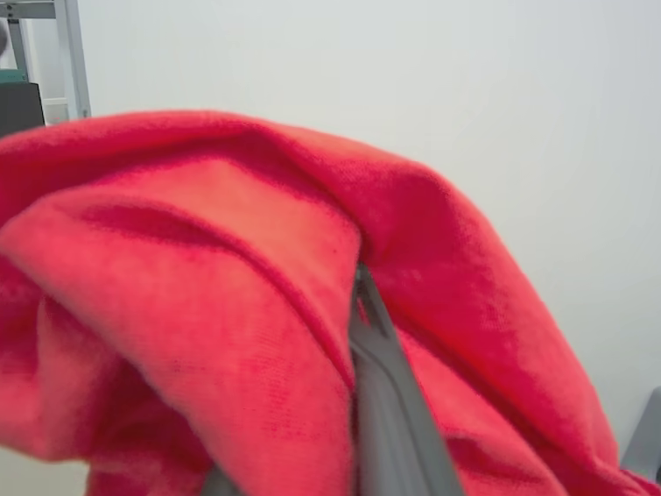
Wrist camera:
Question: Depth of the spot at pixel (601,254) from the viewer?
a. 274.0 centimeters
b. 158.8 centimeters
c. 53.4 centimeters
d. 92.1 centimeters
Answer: c. 53.4 centimeters

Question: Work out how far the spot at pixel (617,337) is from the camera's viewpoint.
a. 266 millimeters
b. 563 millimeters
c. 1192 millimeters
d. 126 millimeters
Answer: b. 563 millimeters

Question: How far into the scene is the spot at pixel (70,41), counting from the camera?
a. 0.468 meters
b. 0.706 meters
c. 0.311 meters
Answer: b. 0.706 meters

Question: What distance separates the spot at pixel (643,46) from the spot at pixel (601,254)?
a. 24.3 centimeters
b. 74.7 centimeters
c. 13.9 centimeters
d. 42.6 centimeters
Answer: a. 24.3 centimeters

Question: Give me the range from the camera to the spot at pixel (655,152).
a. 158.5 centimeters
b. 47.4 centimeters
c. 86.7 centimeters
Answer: b. 47.4 centimeters

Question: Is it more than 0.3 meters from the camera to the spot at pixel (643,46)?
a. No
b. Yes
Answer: b. Yes

